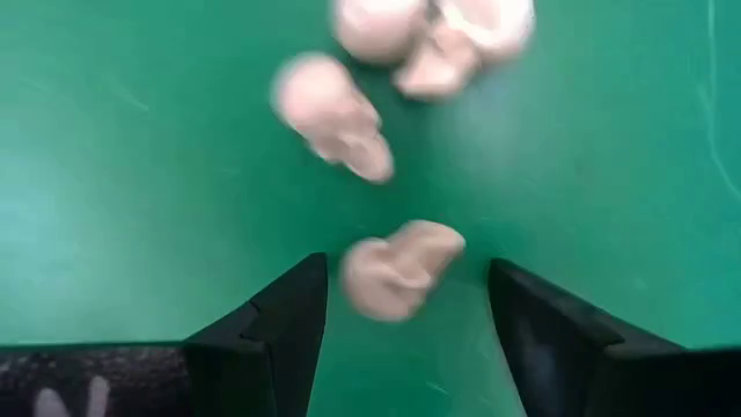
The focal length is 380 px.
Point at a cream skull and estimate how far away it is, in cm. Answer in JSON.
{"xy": [322, 105], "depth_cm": 8.6}
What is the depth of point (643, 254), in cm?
10.7
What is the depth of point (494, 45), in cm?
8.8
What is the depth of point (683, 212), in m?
0.104
